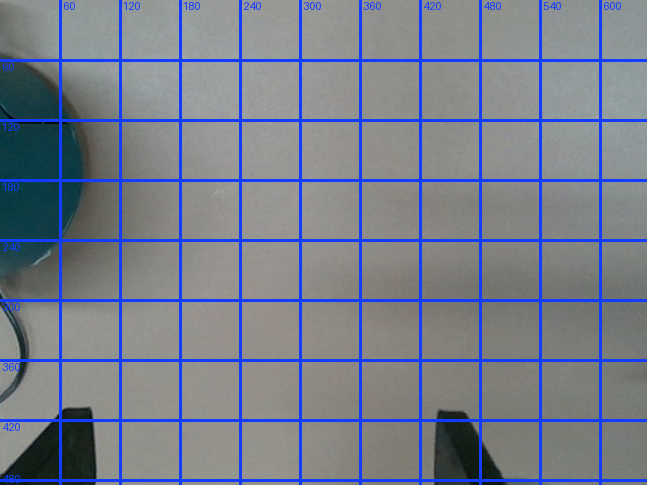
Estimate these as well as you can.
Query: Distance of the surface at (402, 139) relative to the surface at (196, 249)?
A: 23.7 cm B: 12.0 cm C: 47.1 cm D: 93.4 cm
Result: A: 23.7 cm
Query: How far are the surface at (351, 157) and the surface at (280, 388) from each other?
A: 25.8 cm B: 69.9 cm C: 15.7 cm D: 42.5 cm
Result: A: 25.8 cm
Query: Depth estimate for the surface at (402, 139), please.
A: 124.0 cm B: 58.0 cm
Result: B: 58.0 cm
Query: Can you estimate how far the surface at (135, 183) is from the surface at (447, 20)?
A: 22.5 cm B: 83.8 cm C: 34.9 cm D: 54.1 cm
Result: C: 34.9 cm
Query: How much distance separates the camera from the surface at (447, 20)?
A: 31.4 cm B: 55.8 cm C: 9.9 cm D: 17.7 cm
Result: B: 55.8 cm
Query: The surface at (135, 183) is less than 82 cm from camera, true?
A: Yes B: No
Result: A: Yes
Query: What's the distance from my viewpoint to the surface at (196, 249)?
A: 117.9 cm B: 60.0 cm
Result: B: 60.0 cm
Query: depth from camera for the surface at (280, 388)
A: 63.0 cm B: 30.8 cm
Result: A: 63.0 cm
